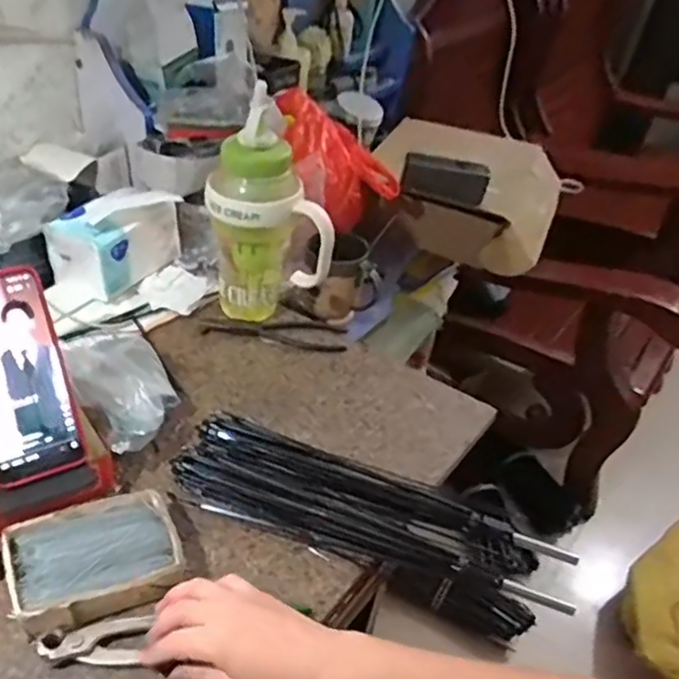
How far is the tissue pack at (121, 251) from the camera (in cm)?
80.7
